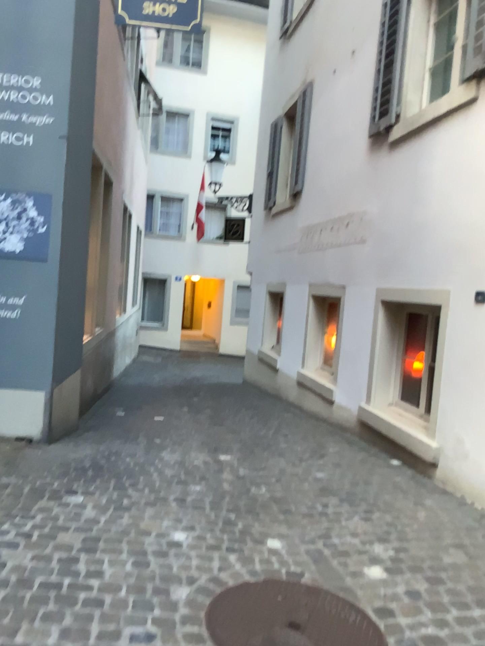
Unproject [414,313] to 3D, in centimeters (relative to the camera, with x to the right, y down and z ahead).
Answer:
(156, -3, 482)

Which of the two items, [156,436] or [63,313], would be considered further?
[156,436]

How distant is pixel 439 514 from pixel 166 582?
1.82 meters

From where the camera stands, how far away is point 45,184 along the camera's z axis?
403cm

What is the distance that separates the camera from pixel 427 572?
8.36 ft

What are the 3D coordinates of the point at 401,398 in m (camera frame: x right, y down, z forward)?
(1.49, 0.77, 4.98)

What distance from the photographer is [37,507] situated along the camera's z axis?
278cm

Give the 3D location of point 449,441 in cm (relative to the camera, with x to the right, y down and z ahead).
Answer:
(154, 93, 395)

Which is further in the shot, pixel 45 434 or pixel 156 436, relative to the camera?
pixel 156 436

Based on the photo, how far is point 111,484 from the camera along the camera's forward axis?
10.6 ft

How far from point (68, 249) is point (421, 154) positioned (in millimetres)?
3044

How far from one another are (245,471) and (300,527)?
0.93 metres

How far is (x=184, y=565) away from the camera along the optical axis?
2.40m

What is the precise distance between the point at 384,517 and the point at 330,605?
41.7 inches

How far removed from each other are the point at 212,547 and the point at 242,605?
48cm

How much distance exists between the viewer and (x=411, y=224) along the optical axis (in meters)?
4.65

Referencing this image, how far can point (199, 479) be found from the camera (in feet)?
11.7

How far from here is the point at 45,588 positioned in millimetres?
2082

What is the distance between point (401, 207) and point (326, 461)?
2.37 meters

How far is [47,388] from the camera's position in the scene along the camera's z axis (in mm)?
4035
